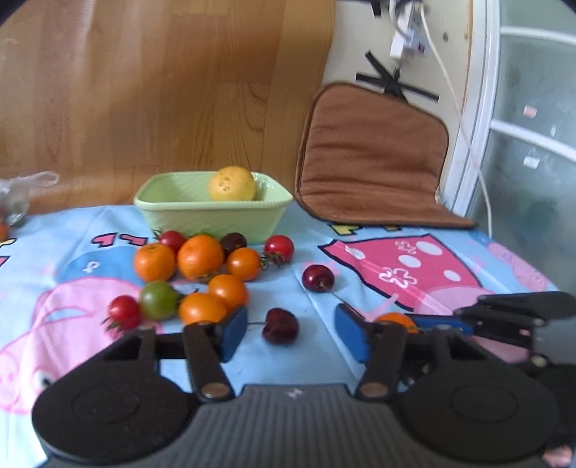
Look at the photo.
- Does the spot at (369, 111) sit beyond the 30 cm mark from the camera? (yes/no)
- Yes
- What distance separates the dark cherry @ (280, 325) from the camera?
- I'd estimate 16.7 cm.
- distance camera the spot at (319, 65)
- About 37.6 cm from the camera.
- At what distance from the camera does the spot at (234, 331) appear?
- Somewhere near 11.1 cm.
